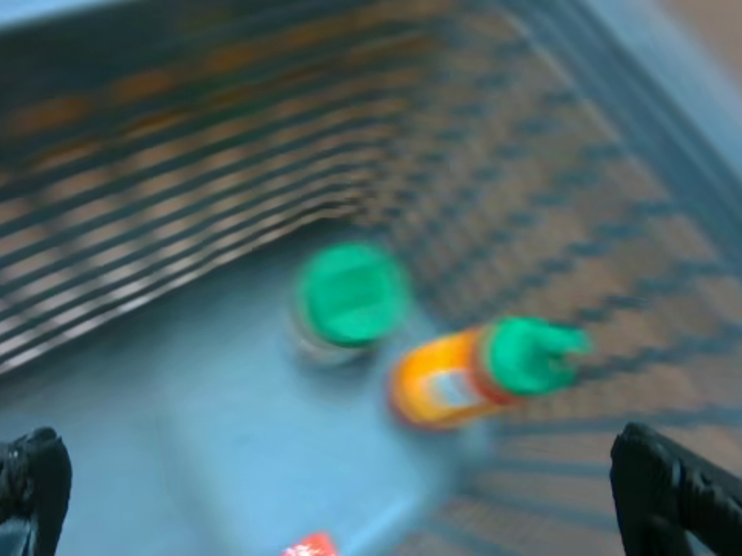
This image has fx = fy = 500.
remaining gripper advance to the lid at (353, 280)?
About 8.3 in.
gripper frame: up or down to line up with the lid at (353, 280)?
Down.
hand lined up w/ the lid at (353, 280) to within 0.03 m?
no
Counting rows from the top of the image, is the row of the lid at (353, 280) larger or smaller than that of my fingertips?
Smaller.
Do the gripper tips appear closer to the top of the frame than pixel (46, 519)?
Yes.
